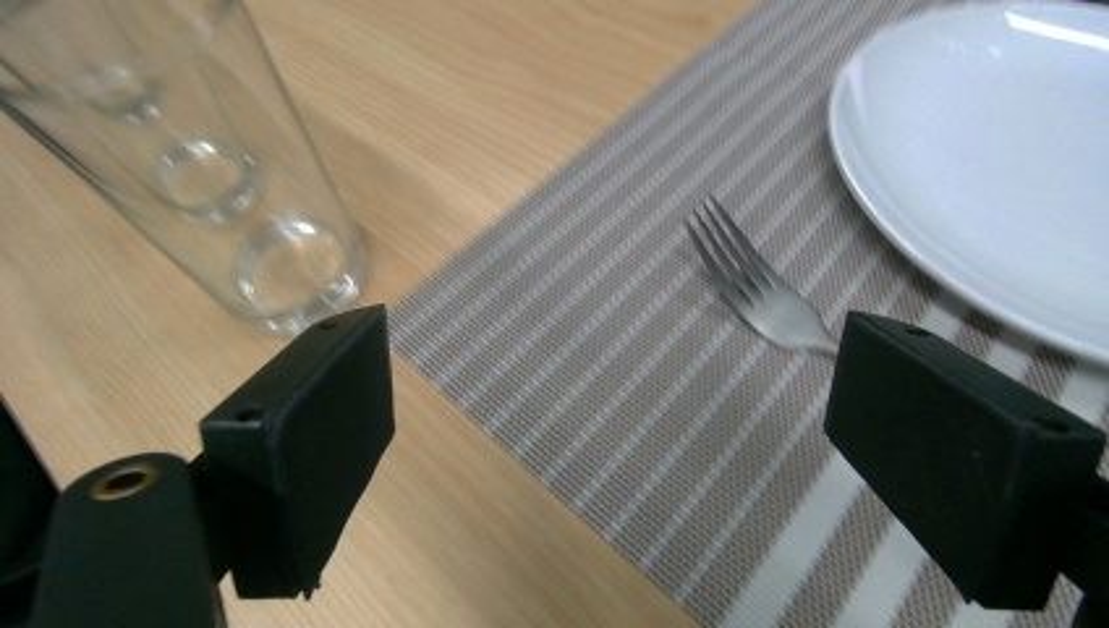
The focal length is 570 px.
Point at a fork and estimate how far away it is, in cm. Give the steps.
Location: (751, 281)
Endpoints: (689, 217), (809, 348)
Apparent size = √((809 − 689)² + (348 − 217)²) = 178 px
Physical size ≈ 7.0 cm
Distance = focal length × physical size ÷ apparent size = 570 × 7.0 ÷ 178 = 22.4 cm
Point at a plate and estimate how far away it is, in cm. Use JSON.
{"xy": [995, 145], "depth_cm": 24.1}
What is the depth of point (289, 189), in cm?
17.2
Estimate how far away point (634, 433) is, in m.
0.185
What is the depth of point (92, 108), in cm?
12.5
